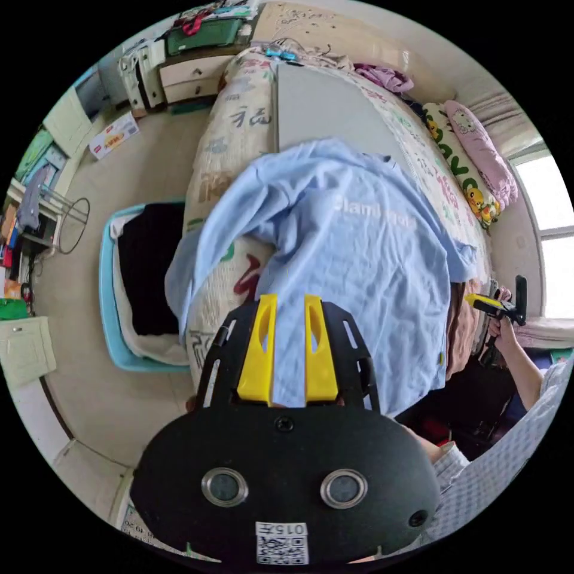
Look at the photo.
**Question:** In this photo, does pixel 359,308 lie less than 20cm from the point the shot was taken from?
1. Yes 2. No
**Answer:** 2

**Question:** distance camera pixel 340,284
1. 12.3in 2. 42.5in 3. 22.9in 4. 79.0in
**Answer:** 1

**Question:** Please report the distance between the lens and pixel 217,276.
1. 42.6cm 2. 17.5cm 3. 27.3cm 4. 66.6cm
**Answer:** 3

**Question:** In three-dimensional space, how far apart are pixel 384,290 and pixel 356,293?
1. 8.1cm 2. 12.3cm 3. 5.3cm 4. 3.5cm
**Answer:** 1

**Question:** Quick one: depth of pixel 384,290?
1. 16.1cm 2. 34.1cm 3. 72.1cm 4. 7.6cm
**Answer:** 2

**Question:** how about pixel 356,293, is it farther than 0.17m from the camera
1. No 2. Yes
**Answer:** 2

